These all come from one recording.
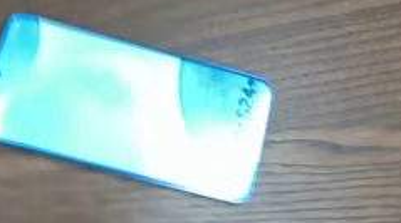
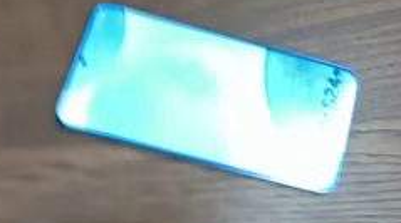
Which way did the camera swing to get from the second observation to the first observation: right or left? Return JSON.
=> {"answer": "right"}
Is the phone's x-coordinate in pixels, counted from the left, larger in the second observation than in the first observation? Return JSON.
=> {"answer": "yes"}
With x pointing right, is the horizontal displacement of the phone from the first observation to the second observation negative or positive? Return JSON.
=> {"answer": "positive"}
